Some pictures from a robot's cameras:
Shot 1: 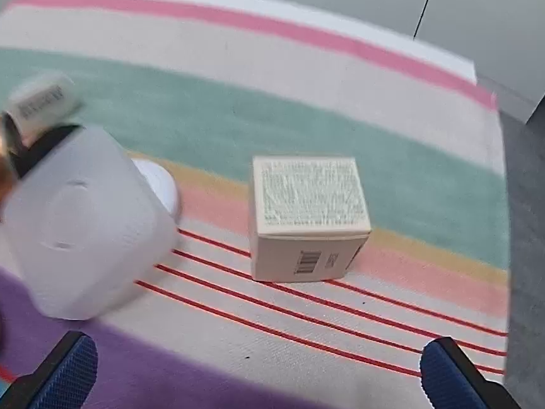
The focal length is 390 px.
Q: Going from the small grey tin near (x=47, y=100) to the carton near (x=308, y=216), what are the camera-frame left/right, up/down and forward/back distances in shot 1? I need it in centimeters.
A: 17.2 to the right; 8.6 down; 7.1 back
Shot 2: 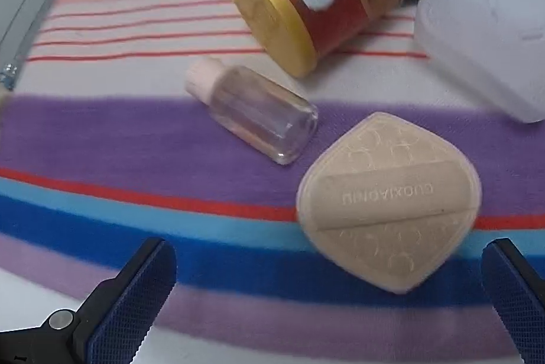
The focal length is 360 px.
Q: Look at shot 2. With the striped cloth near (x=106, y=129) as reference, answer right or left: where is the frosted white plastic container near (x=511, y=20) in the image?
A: right
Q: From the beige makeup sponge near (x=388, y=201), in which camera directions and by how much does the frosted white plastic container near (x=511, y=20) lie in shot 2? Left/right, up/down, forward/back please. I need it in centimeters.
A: 5.7 to the right; 7.4 up; 0.7 forward
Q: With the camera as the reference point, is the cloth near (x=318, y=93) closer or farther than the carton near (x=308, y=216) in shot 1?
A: farther
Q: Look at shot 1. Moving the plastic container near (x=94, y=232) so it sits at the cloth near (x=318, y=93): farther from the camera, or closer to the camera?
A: farther
